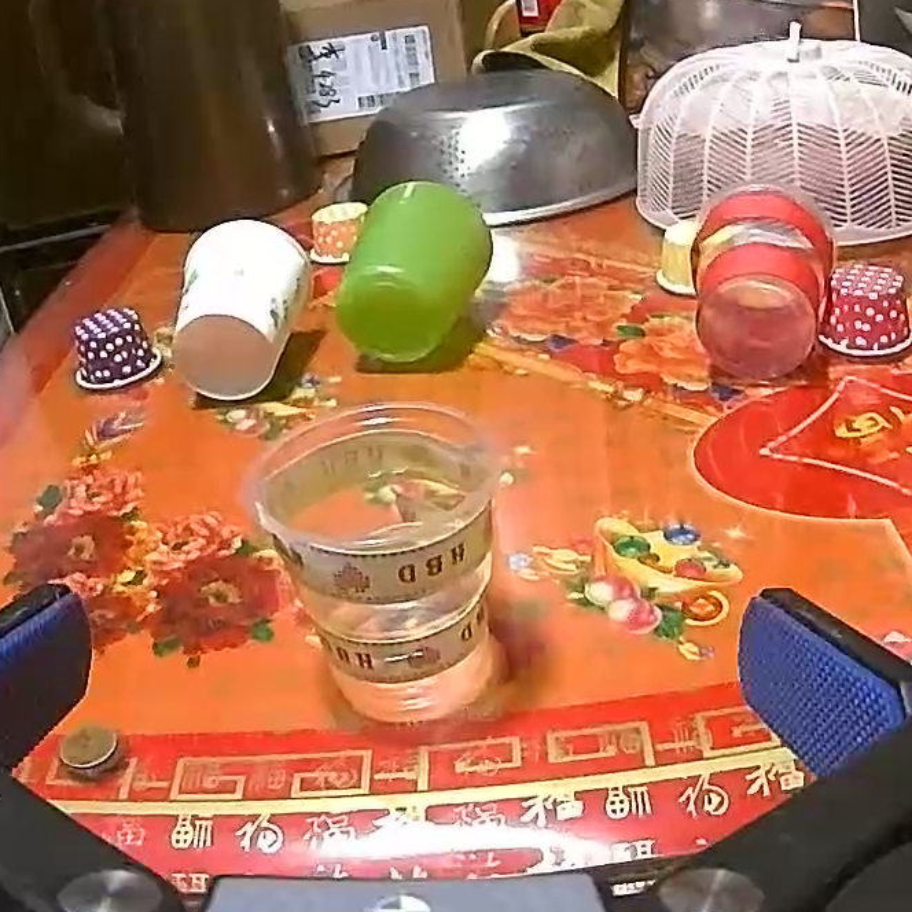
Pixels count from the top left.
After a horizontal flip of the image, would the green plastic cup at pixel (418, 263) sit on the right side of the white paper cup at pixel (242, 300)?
no
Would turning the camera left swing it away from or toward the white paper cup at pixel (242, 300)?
toward
